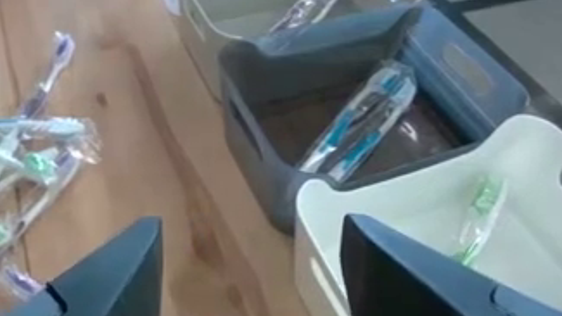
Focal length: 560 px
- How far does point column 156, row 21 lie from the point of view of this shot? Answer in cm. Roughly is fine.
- ~56cm
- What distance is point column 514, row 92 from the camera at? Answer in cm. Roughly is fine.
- ~43cm
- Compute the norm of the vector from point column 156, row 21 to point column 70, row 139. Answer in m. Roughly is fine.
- ~0.18m
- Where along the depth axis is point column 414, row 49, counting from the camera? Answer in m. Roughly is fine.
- ~0.50m
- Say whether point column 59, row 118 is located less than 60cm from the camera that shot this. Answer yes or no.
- yes
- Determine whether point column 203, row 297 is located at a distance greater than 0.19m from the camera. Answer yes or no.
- yes
